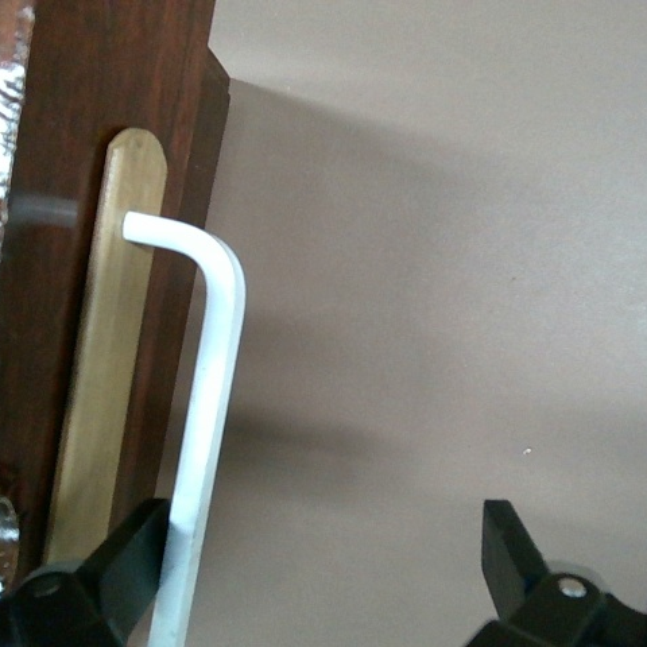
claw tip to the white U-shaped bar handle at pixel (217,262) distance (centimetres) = 9
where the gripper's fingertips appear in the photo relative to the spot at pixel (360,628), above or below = above
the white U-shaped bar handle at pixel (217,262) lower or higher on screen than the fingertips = higher
